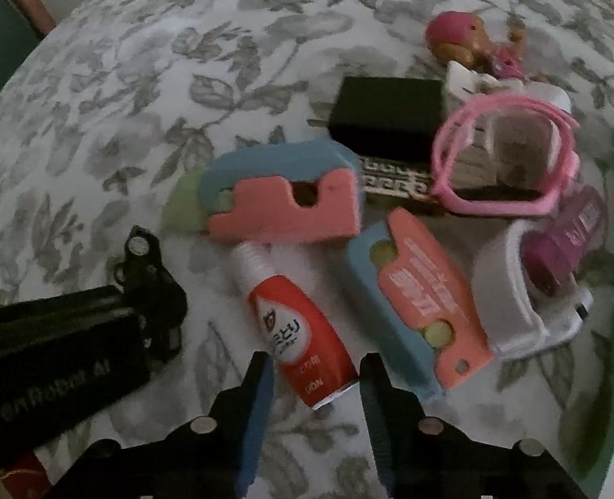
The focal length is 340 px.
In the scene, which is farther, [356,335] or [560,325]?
[356,335]

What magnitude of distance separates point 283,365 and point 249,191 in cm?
7.2

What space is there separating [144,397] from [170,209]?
97 mm

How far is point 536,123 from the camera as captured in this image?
4.27 inches

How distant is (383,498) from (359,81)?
0.191 metres

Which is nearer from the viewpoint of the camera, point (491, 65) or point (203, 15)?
point (491, 65)

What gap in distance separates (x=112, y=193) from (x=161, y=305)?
11.3cm

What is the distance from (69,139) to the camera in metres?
0.239

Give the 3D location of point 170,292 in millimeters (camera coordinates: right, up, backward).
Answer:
(-59, -18, -137)

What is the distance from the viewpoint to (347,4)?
222 mm

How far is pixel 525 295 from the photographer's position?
9.3 cm

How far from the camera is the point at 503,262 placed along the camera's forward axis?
0.099m

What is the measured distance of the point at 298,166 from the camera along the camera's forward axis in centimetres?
13.1

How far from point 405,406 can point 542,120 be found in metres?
0.119

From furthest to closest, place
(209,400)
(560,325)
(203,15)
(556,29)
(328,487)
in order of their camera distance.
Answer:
(203,15) > (556,29) > (209,400) > (328,487) > (560,325)

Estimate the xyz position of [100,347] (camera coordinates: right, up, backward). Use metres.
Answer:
(-0.043, -0.019, -0.059)

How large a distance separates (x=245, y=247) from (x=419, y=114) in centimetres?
9.7

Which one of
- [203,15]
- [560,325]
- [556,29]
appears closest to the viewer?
[560,325]

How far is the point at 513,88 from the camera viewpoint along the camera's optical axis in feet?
0.382

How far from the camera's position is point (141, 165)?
20.0 centimetres

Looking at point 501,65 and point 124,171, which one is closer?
point 501,65

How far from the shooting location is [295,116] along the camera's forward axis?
187 millimetres

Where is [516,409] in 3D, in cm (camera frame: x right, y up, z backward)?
(8.9, -6.6, -11.2)
